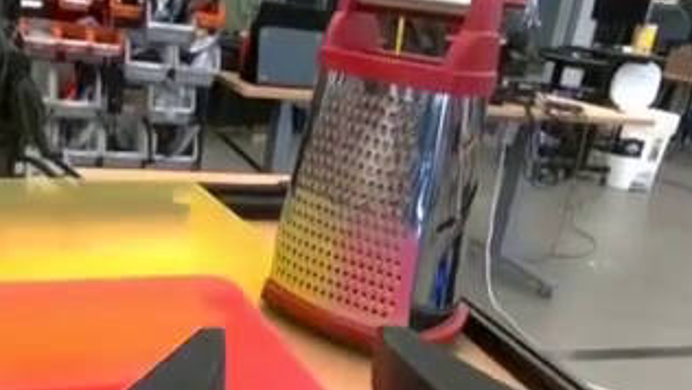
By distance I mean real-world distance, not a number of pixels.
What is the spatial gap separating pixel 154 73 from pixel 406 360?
7.044 ft

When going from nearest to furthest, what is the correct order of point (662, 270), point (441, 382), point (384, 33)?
1. point (441, 382)
2. point (384, 33)
3. point (662, 270)

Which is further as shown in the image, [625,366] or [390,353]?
[625,366]

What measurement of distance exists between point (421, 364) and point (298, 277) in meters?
0.450

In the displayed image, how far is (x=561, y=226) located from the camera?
4.238 meters

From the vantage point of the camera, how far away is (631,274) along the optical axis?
3.590m

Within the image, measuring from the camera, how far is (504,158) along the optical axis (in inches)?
138.11

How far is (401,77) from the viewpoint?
1.602 ft

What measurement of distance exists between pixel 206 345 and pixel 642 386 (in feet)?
8.738

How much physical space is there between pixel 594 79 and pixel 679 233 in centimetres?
104.6

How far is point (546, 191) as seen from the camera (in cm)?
487.4

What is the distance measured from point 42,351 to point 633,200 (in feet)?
16.938

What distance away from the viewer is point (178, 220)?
640 millimetres

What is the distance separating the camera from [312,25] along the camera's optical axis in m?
2.358

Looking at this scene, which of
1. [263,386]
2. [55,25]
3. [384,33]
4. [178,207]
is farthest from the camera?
[55,25]

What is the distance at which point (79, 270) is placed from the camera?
0.574 metres

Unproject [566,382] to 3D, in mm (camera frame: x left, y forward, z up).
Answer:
(-145, 498, -126)

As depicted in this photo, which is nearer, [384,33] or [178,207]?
[384,33]

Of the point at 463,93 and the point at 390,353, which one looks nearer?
the point at 390,353

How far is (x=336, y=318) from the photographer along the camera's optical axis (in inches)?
20.33

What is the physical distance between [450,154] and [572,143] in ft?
14.368

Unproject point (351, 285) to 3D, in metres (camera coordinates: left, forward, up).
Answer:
(-0.002, 0.518, -0.066)

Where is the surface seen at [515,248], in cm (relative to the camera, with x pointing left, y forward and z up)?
(-82.6, 371.1, -27.3)
